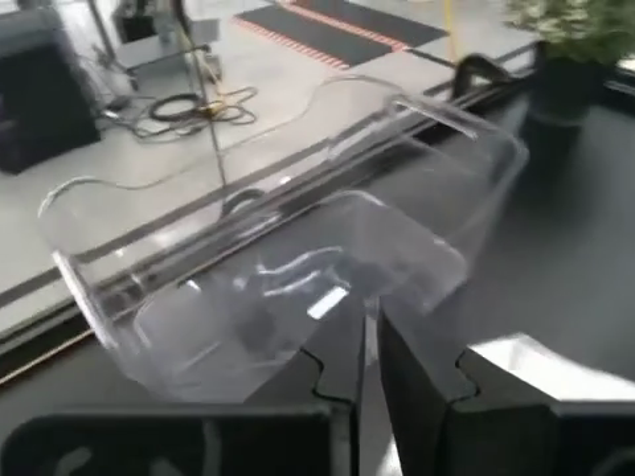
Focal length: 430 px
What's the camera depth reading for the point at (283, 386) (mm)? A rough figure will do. 62
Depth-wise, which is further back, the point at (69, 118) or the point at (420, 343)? point at (69, 118)
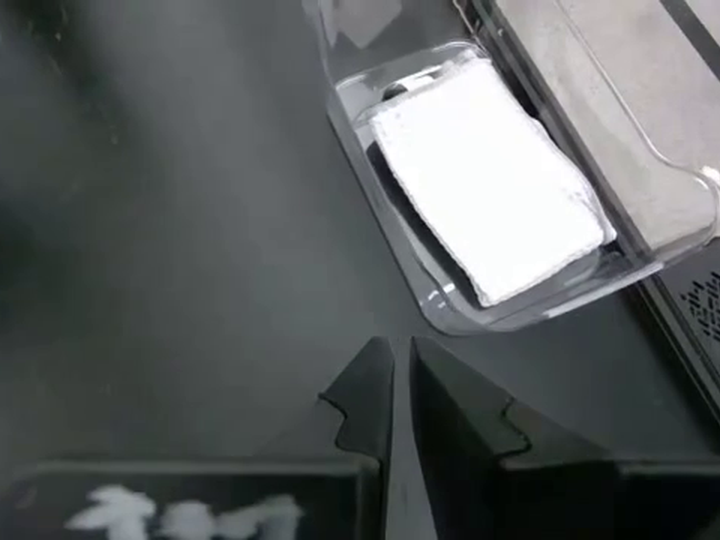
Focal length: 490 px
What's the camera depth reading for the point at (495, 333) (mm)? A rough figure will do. 353
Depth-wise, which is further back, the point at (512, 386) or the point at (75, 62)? point at (75, 62)
